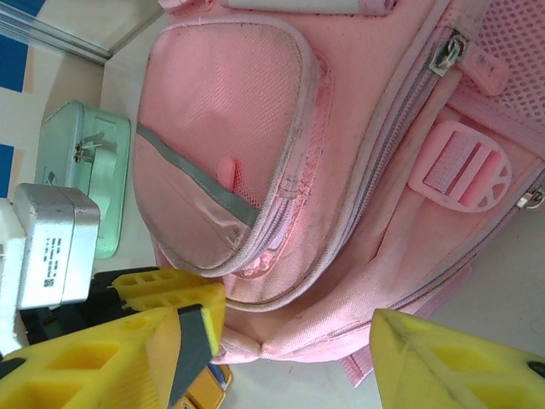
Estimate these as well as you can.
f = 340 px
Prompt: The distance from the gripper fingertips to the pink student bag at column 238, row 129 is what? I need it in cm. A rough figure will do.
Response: 12 cm

